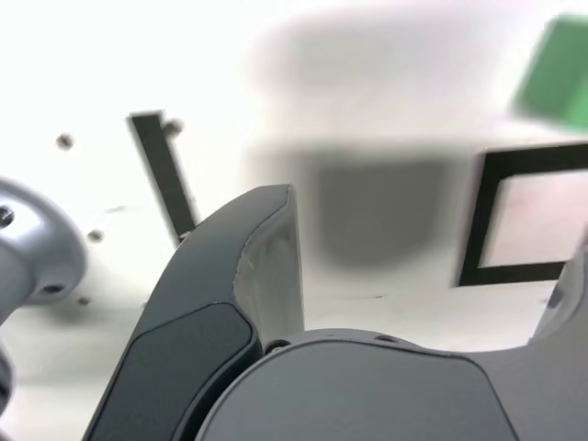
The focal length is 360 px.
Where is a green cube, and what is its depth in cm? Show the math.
Location: (554, 91)
Edge pixels: (551, 22), (551, 118)
Size in pixels = 118 - 22 = 96 px
Actual size ~ 4.8 cm
Distance from the camera = focal length * actual size / size in pixels = 360 * 4.8 / 96 = 18.0 cm
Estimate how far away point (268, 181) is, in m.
0.212
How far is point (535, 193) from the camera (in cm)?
21.3
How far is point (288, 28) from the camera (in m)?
0.166
